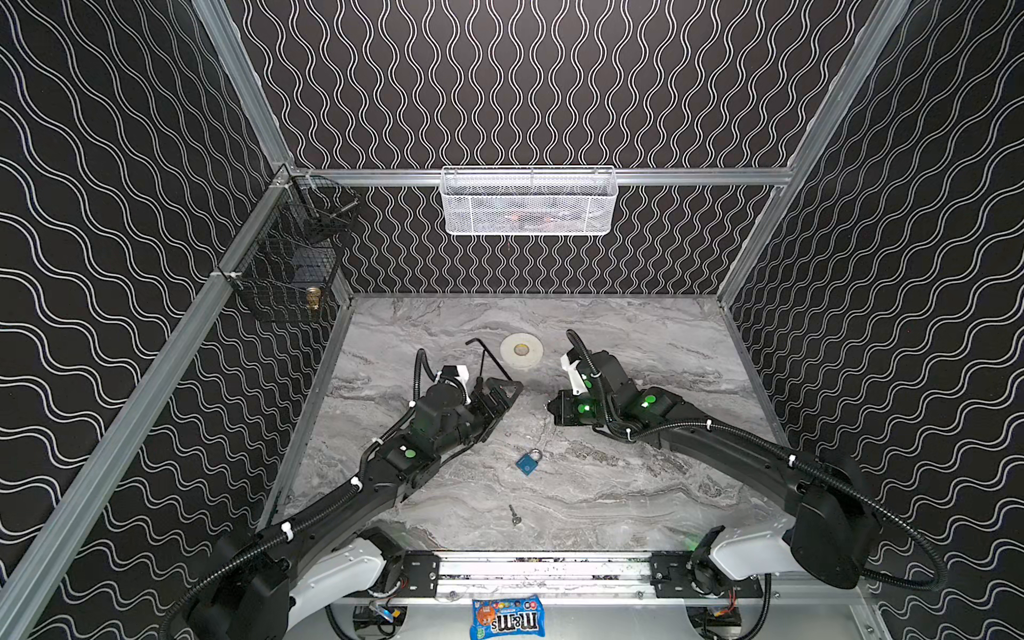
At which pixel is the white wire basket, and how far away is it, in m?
(548, 202), 0.617 m
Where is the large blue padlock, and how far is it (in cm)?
(529, 462), 88.3 cm
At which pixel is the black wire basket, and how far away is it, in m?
(288, 271), 0.952 m
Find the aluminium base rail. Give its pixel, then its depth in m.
(463, 576), 0.769 m
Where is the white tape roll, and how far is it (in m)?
(522, 351), 1.091 m
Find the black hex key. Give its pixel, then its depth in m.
(476, 340), 1.116 m
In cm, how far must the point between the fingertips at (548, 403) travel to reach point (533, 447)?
15.5
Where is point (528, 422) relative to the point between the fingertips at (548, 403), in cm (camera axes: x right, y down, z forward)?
-3.6, 6.9, 13.9
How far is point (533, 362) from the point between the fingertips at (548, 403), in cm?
24.5
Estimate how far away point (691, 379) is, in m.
1.041
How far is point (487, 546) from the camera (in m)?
0.794
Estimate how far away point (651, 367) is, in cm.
106.2
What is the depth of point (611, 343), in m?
1.112
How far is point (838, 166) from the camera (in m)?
0.827
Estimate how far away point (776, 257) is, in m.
1.022
